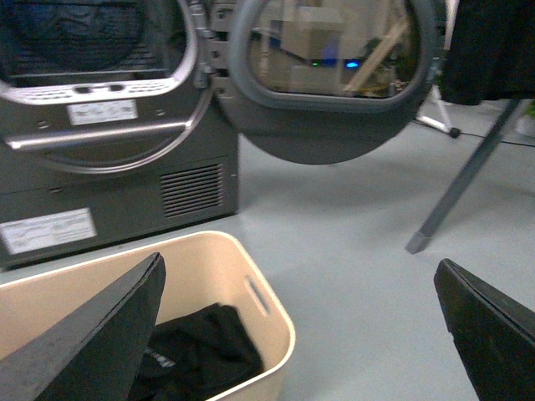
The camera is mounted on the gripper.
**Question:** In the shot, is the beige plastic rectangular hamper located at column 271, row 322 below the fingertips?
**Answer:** yes

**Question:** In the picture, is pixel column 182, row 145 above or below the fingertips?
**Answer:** above

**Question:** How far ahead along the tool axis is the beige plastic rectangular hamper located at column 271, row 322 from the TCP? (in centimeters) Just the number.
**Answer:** 24.4

